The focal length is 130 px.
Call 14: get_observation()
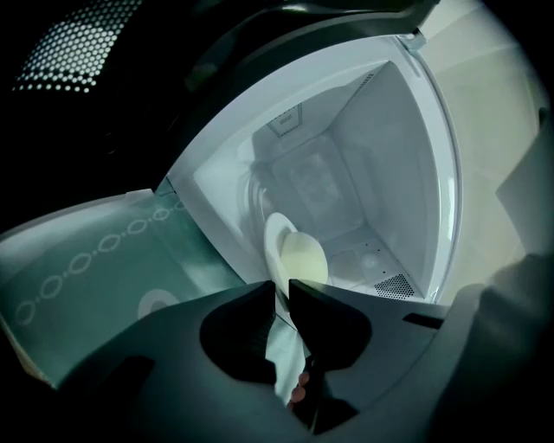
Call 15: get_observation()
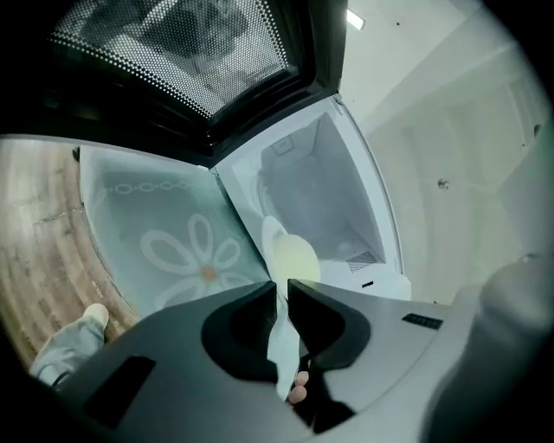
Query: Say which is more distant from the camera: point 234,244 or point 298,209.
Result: point 298,209
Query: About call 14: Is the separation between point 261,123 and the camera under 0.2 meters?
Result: yes
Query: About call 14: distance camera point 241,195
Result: 0.146 meters
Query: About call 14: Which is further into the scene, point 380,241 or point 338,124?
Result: point 380,241
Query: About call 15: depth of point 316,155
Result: 0.363 meters
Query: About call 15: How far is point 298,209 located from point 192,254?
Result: 0.359 meters
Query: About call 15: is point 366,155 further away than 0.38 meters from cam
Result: no
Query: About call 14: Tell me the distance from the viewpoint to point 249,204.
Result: 0.151 meters
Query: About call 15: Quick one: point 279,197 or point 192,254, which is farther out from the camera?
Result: point 279,197
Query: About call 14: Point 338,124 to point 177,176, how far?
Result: 0.252 meters
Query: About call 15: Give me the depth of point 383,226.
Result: 0.178 meters
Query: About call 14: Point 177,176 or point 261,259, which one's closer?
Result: point 177,176
